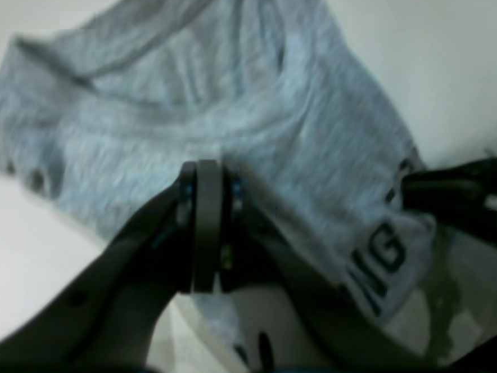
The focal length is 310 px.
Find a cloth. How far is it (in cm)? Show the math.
Location: (197, 76)
Opposite edges: (5, 53), (402, 175)
Apparent size = √((402 - 5)² + (175 - 53)²) = 415 px
Real size ≈ 25.4 cm
Distance = focal length × real size / apparent size = 310 × 25.4 / 415 = 19.0 cm
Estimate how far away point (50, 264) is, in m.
0.161
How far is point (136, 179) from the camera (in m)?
0.170
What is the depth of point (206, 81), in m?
0.186
